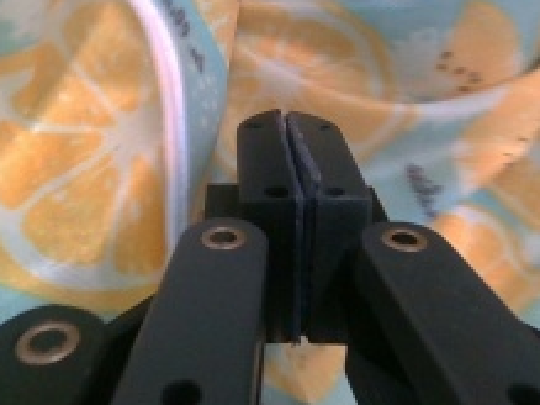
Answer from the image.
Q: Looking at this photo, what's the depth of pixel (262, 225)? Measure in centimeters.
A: 8.4 centimeters
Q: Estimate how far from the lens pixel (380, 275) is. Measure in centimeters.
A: 7.0 centimeters
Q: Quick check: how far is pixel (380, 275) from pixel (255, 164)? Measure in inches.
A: 1.3 inches
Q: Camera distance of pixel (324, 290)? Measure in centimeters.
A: 8.7 centimeters
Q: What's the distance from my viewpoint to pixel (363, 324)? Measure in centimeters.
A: 8.0 centimeters
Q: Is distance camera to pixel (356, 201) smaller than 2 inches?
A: Nope
